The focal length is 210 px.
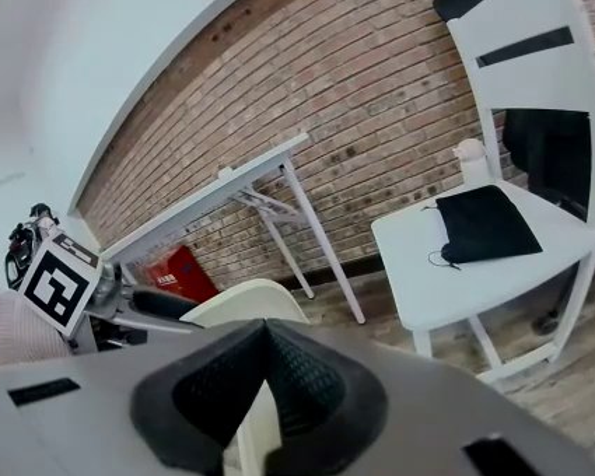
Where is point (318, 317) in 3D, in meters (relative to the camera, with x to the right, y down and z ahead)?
(0.103, 0.374, 0.981)

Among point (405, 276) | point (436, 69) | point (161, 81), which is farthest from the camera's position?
point (161, 81)

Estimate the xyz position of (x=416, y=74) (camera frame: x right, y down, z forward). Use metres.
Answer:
(0.466, -0.592, 0.615)

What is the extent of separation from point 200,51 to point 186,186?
72.8 cm

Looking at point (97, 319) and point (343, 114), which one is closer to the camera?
point (97, 319)

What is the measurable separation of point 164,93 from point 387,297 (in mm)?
1488

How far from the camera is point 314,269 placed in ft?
3.832

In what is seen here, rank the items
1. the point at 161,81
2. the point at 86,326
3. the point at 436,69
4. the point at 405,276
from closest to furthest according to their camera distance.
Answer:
1. the point at 86,326
2. the point at 405,276
3. the point at 436,69
4. the point at 161,81

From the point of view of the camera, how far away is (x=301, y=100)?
75.7 cm

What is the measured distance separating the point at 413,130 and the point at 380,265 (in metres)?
0.629

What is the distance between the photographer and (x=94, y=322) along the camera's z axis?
14.0 centimetres

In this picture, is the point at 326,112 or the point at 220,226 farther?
the point at 220,226

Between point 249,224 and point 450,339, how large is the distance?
100.3cm

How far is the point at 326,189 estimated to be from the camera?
92.8 cm

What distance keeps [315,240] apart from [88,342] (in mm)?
988

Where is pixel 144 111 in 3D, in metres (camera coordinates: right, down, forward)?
(-0.868, -0.727, 0.899)

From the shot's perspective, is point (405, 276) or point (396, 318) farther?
point (396, 318)

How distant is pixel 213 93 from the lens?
79.8cm

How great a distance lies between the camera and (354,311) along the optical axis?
81.4 centimetres

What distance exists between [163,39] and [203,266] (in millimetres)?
1348

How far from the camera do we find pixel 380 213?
928 mm

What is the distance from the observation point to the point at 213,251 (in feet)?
4.217

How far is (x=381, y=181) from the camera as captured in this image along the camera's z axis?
2.807 ft
